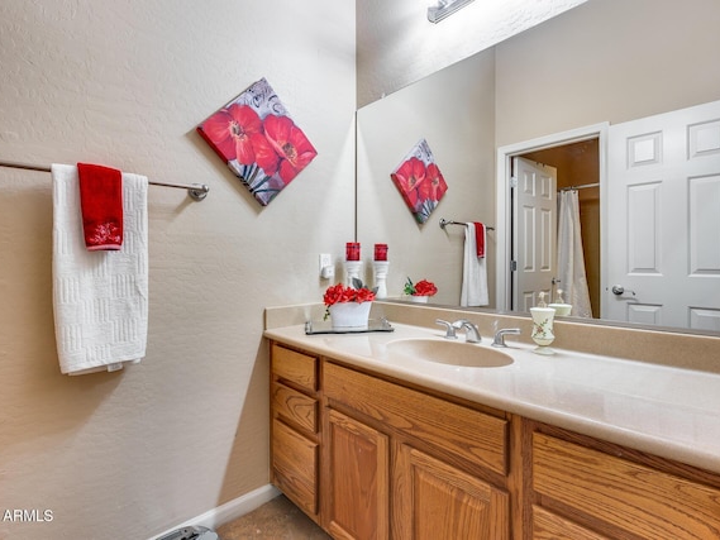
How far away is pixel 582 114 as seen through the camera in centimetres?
124

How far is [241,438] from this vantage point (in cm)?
163

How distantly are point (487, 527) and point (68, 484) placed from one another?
1312 millimetres

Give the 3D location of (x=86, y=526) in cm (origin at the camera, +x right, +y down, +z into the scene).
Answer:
(-92, 86, 127)

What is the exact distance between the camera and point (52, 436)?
1.21m

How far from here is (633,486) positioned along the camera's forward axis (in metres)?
0.67

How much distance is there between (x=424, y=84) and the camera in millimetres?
1744

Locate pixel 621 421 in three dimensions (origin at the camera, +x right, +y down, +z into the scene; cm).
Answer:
(49, 28, 68)

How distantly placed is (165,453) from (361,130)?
1738 mm

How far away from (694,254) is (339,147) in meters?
1.51

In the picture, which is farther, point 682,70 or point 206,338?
point 206,338

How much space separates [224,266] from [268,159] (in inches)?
19.9

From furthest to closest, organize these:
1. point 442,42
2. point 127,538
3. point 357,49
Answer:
1. point 357,49
2. point 442,42
3. point 127,538

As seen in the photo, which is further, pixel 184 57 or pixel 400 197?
pixel 400 197

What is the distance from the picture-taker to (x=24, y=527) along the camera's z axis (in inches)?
46.2

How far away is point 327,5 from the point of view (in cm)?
189

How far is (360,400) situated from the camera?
122cm

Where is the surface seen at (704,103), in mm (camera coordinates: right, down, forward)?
(947, -459, 1000)

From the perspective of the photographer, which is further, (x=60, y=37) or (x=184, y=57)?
(x=184, y=57)

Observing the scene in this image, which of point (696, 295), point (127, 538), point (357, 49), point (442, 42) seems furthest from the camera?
point (357, 49)

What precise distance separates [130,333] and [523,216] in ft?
4.80

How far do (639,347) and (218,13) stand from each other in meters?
1.96

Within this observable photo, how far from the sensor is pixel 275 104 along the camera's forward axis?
1678 mm
